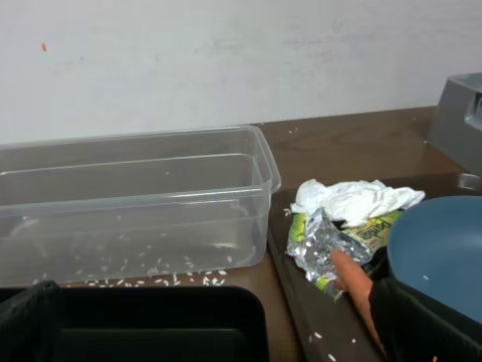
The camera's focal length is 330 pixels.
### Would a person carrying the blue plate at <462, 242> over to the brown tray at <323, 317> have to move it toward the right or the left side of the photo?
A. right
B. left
B

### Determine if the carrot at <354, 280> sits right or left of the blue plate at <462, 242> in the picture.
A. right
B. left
B

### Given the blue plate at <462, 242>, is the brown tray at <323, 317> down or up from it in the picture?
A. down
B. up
A

